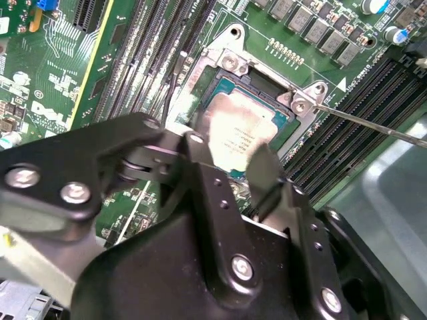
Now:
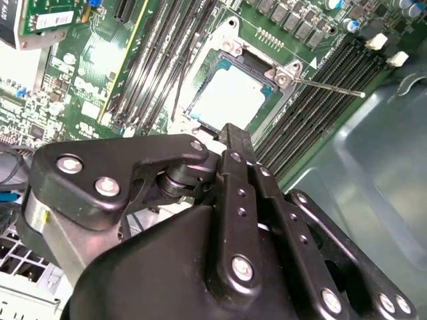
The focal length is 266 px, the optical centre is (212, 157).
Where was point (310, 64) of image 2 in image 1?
[338, 86]
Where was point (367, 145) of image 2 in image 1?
[415, 195]
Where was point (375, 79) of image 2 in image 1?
[424, 104]
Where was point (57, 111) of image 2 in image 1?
[12, 142]
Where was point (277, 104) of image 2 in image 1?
[292, 135]
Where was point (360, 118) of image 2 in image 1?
[399, 152]
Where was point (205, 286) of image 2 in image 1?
on the gripper
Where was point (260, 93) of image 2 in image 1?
[271, 123]
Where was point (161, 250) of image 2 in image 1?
on the gripper
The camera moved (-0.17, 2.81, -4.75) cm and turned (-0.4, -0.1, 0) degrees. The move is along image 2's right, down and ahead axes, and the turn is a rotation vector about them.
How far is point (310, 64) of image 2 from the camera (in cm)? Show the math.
In image 1: (338, 86)
Lens distortion: small
With the camera's turn undone = (338, 86) rotated by (0.4, 0.1, 0) degrees = (339, 84)
Parallax in x = 339 - 310 = 29 px
Pixels from centre = 339 - 212 = 127 px
Depth = (focal length * move right - pixels from centre * move ahead) / parallax = (266 * (-0.17) - 127 * (-4.75)) / 29 = (-45.22 - (-603.25)) / 29 = 558.03 / 29 = 19.2 cm
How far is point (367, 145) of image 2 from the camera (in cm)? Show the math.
In image 1: (415, 195)
Lens distortion: small
With the camera's turn undone = (415, 195) rotated by (0.4, 0.1, 0) degrees = (416, 193)
Parallax in x = 416 - 367 = 49 px
Pixels from centre = 416 - 212 = 204 px
Depth = (focal length * move right - pixels from centre * move ahead) / parallax = (266 * (-0.17) - 204 * (-4.75)) / 49 = (-45.22 - (-969)) / 49 = 923.78 / 49 = 18.9 cm
